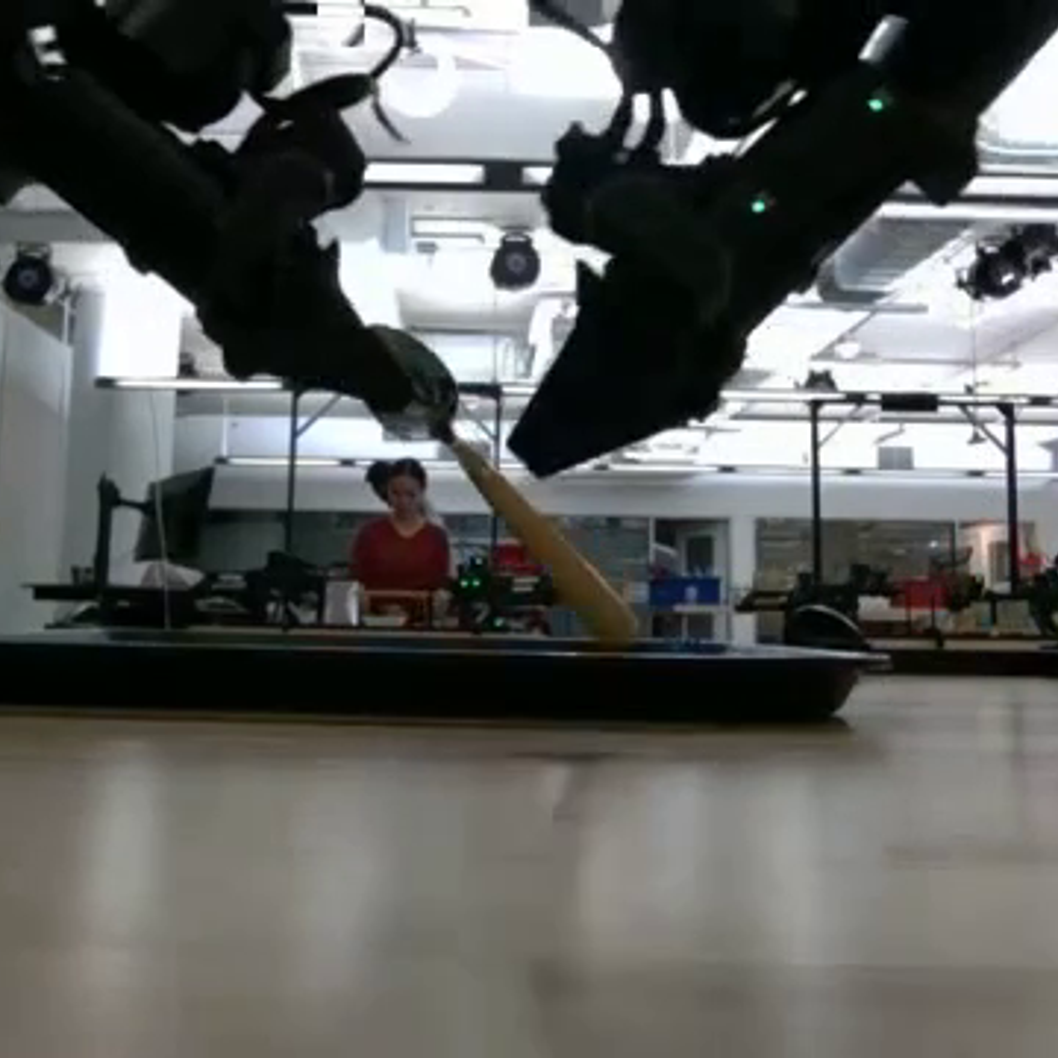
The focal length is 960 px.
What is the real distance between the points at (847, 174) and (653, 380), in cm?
11.4
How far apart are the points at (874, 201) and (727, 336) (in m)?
0.08
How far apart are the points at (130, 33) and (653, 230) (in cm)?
26.6
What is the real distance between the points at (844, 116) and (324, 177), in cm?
20.5
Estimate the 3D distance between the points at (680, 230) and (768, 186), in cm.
8.5
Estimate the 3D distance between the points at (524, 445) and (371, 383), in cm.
9.5
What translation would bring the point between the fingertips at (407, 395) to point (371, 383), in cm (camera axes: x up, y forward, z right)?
0.4, -1.2, -1.6
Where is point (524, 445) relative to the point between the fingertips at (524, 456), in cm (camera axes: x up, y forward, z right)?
0.3, -2.4, -0.2
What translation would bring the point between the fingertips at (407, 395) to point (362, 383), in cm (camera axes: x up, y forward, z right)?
0.4, -1.3, -2.0
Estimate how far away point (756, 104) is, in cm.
39.6
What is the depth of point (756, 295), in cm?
38.6
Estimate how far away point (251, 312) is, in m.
0.46
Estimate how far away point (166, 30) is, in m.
0.43
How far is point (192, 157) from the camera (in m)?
0.43
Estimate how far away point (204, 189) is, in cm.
42.6
